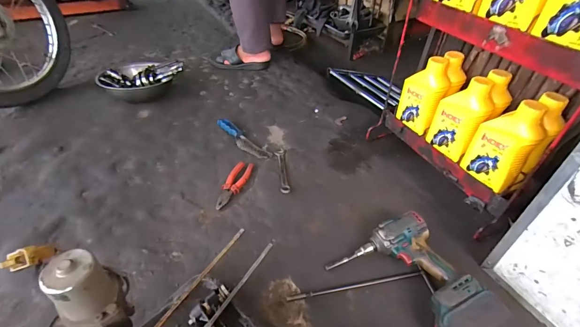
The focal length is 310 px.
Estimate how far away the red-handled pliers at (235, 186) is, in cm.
83.9
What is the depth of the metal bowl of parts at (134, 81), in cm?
118.2
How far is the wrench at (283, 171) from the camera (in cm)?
88.2
